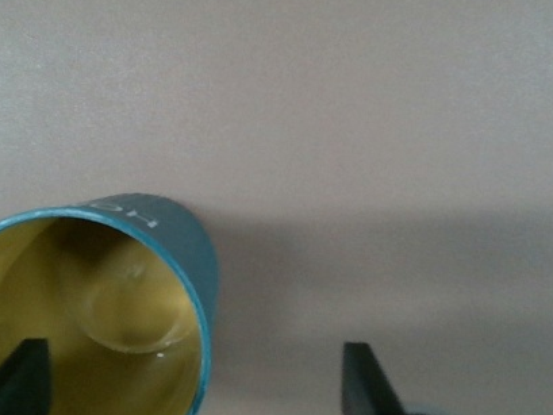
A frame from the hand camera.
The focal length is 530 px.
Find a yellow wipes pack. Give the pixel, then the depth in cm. I can't answer that: there isn't a yellow wipes pack in the photo.
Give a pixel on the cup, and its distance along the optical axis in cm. (x=104, y=361), 23.1 cm
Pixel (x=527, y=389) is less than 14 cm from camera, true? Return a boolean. False
